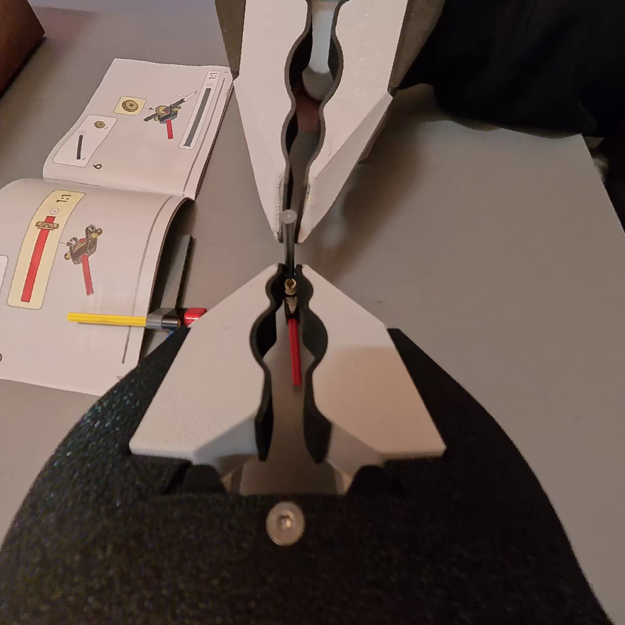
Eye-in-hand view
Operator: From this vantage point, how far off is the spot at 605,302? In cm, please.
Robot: 20.1
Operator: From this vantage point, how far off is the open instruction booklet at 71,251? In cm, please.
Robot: 16.2
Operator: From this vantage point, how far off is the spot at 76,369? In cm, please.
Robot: 15.5
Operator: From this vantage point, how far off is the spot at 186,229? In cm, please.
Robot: 19.6
